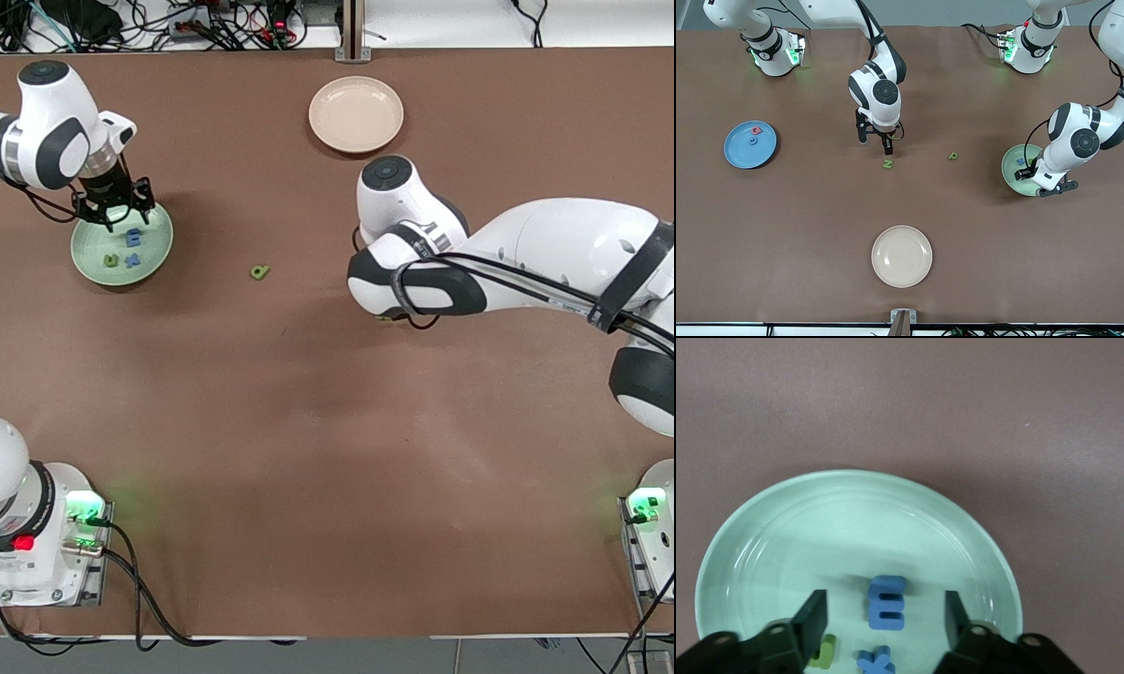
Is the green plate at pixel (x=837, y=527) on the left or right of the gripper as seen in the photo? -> Pretty sure it's left.
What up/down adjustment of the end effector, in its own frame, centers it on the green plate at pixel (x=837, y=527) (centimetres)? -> Approximately 5 centimeters up.
